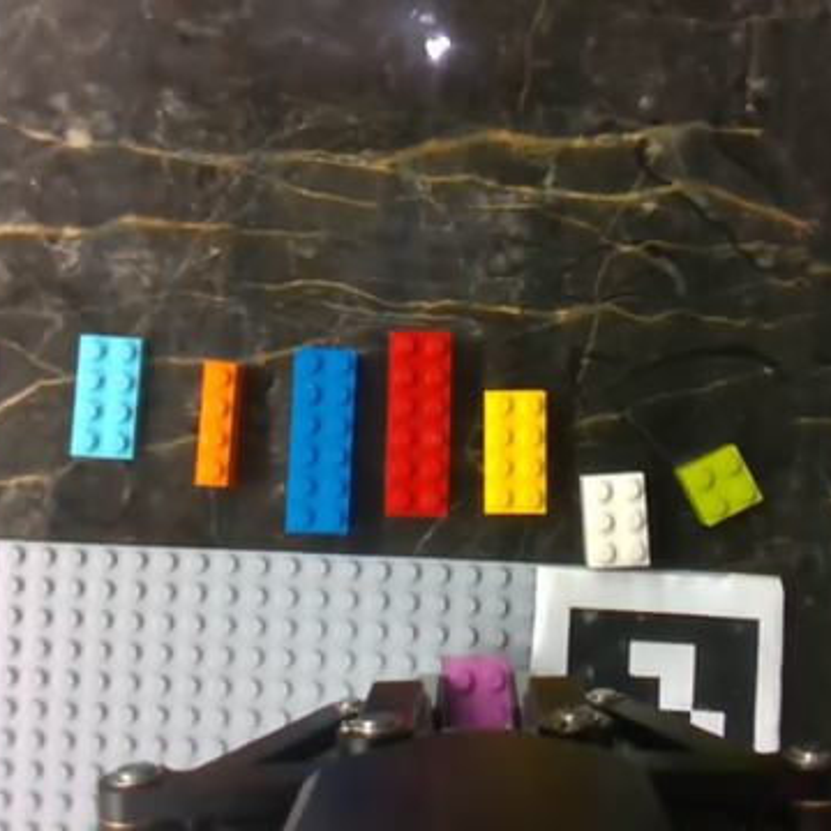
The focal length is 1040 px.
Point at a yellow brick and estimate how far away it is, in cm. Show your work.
Pixel: (515, 407)
Edge pixels: (515, 391), (515, 513)
Size in the image = 513 - 391 = 122 px
Actual size: about 3.2 cm
Distance from the camera = focal length * actual size / size in the image = 1040 * 3.2 / 122 = 27.3 cm
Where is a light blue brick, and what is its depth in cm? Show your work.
Pixel: (109, 356)
Edge pixels: (101, 459), (112, 337)
Size in the image = sqrt((112 - 101)^2 + (459 - 337)^2) = 122 px
Actual size: about 3.2 cm
Distance from the camera = focal length * actual size / size in the image = 1040 * 3.2 / 122 = 27.3 cm
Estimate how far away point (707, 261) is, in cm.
28.2
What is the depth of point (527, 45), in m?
0.284
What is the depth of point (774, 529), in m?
0.279
